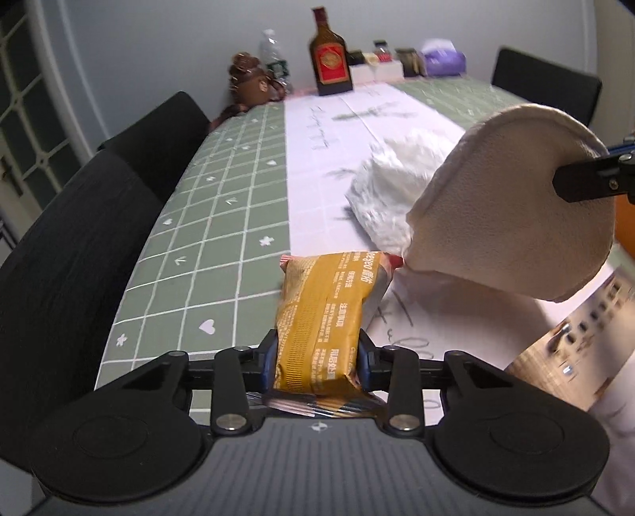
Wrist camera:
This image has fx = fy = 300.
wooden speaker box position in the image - No wooden speaker box visible.
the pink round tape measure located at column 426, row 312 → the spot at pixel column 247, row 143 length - Pink round tape measure not visible.
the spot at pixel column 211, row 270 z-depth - 28 cm.
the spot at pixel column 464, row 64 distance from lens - 70 cm.
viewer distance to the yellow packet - 14 cm.
